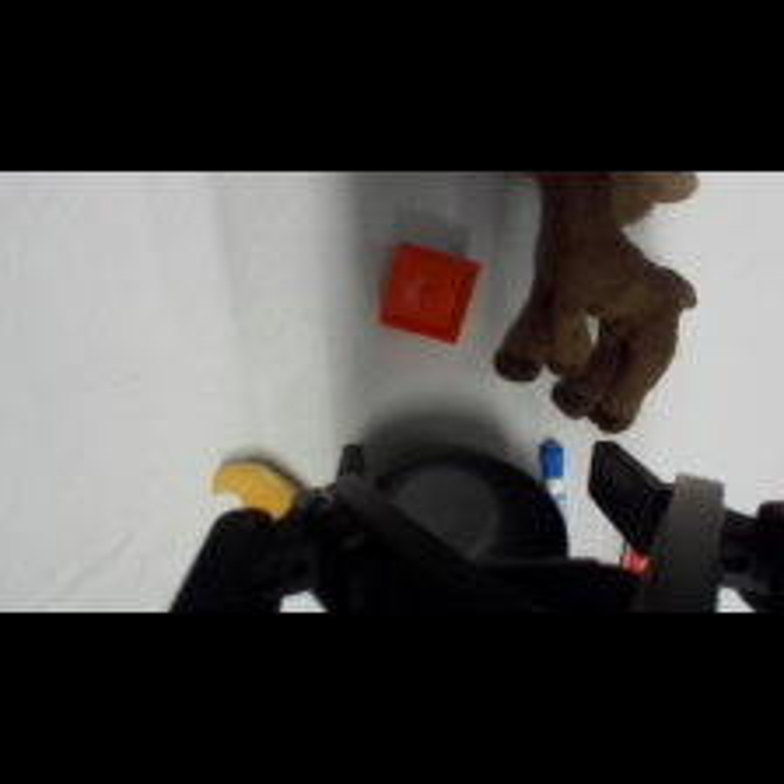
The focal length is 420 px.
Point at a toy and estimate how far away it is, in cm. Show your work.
Location: (428, 295)
Edge pixels: (417, 335), (440, 254)
Span in pixels = √((440 − 417)² + (335 − 254)²) = 84 px
Actual span ≈ 5.5 cm
Depth = focal length × actual span / span in pixels = 420 × 5.5 / 84 = 27.5 cm
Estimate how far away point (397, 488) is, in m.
0.367
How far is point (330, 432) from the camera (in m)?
0.358
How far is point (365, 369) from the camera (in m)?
0.346
